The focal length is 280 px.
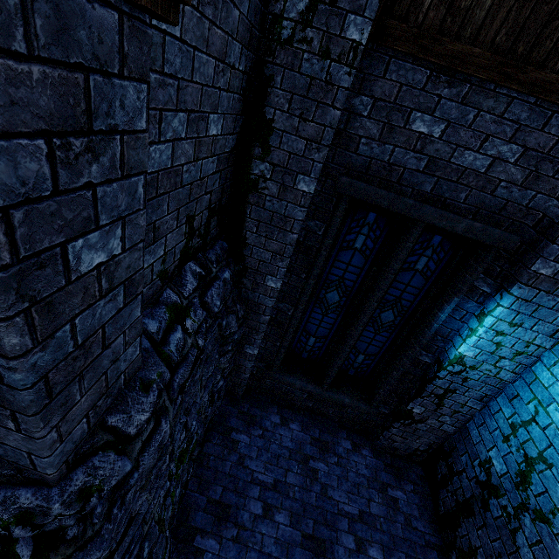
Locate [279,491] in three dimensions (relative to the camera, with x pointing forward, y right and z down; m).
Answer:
(4.56, -0.01, 3.45)

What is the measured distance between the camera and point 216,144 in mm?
2824

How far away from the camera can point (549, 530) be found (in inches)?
129

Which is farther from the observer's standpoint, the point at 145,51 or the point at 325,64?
the point at 325,64

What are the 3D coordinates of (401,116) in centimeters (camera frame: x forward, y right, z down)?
(314, 137, -183)

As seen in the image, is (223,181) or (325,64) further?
(223,181)

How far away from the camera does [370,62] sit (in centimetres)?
296

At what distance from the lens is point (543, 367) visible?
398 centimetres

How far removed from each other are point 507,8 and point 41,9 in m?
3.75

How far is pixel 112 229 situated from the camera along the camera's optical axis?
127 cm

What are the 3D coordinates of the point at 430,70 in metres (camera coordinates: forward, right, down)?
(2.91, 1.57, -2.18)

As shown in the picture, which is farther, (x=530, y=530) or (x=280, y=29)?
(x=530, y=530)

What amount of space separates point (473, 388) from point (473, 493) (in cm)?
162

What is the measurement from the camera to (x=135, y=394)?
6.70 ft

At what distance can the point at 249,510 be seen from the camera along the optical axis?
4.24 meters

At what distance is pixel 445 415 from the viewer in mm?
4848

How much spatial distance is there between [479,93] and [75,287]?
3.96 metres

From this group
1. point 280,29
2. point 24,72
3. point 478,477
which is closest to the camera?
point 24,72

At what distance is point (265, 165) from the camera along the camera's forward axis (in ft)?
11.1

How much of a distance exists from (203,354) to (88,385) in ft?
6.29

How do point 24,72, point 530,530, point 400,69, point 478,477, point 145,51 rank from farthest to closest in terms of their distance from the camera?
1. point 478,477
2. point 530,530
3. point 400,69
4. point 145,51
5. point 24,72

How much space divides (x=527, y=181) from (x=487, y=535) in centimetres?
480

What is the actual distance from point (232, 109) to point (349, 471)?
6.02 metres
